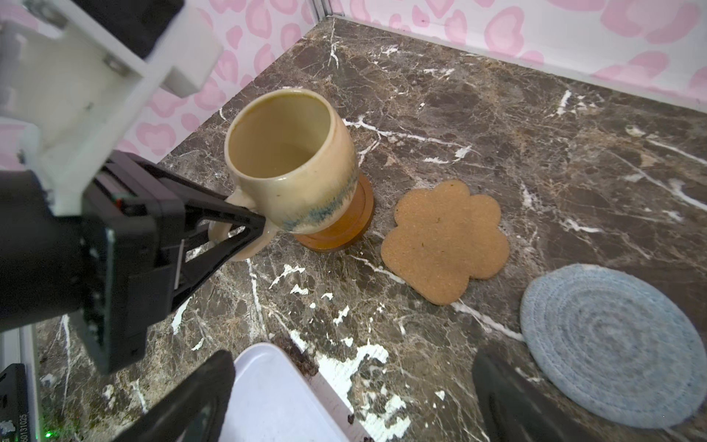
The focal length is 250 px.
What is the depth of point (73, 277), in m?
0.094
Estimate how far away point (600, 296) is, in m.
0.200
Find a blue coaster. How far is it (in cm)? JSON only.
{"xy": [612, 344], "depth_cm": 18.5}
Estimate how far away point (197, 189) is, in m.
0.157
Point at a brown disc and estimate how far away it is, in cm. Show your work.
Location: (344, 225)
Edges: (312, 249), (373, 191)
Apparent size = √((373 - 312)² + (249 - 191)²) = 84 px
True size ≈ 9.4 cm
Depth = focal length × true size / apparent size = 250 × 9.4 / 84 = 28.0 cm
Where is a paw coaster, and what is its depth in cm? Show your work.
Location: (444, 241)
Edges: (409, 285), (483, 194)
Apparent size = √((483 - 409)² + (285 - 194)²) = 117 px
True size ≈ 11.9 cm
Depth = focal length × true size / apparent size = 250 × 11.9 / 117 = 25.4 cm
